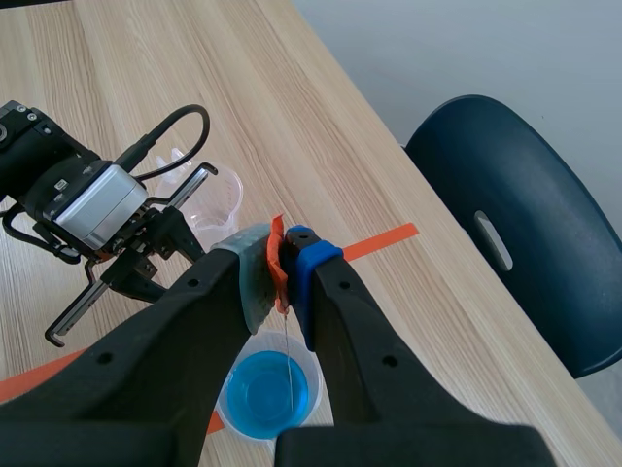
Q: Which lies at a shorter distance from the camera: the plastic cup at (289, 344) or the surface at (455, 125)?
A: The plastic cup at (289, 344), it seems.
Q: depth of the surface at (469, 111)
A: It's roughly 59.4 centimetres from the lens.
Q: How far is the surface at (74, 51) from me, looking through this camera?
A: I'd estimate 63.4 centimetres.
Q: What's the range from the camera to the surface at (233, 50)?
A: The camera is 67.7 centimetres from the surface at (233, 50).
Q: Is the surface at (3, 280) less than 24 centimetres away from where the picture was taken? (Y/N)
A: N
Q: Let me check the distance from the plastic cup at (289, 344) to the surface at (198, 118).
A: I'd say 37.5 centimetres.
